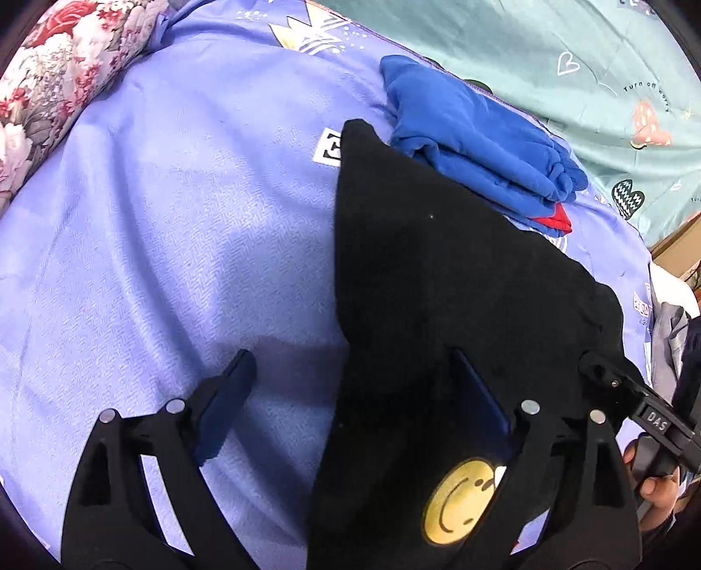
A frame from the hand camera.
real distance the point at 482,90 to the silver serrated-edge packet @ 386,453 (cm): Can't see any silver serrated-edge packet
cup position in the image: Not in view
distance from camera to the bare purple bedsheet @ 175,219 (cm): 12.9
